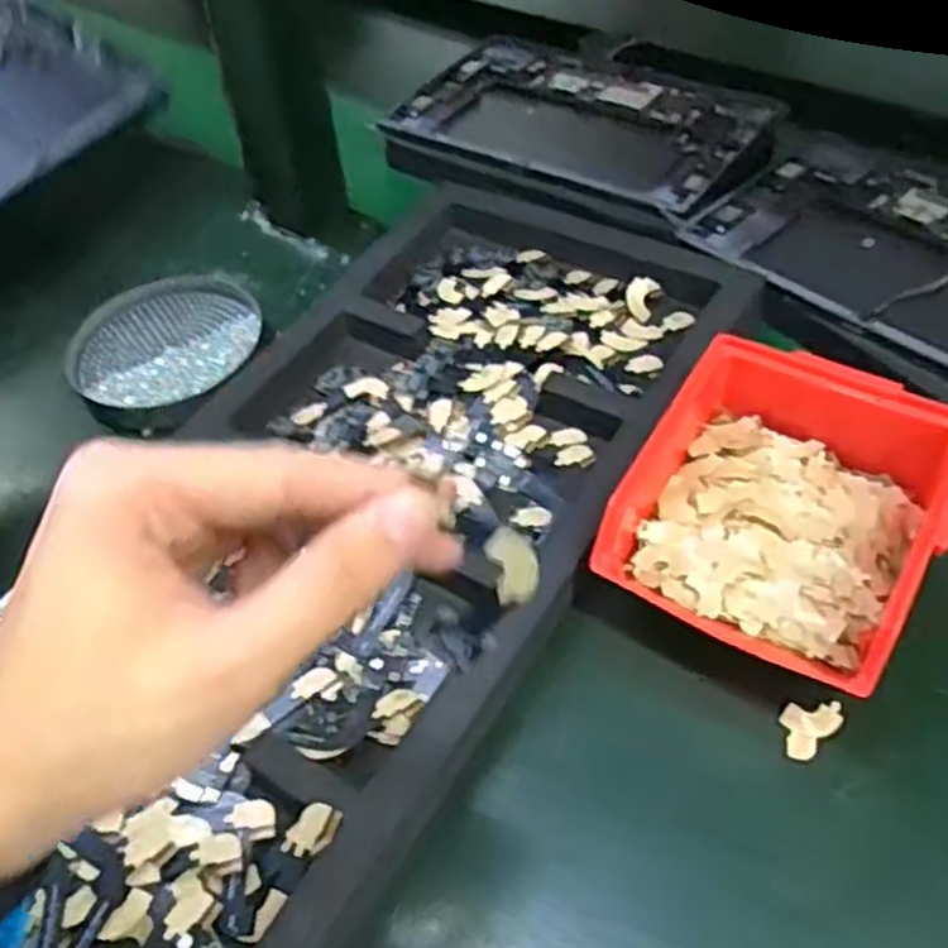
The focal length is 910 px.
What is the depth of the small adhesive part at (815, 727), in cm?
38.5
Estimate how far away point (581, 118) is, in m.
0.677
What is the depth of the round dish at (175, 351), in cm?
56.9
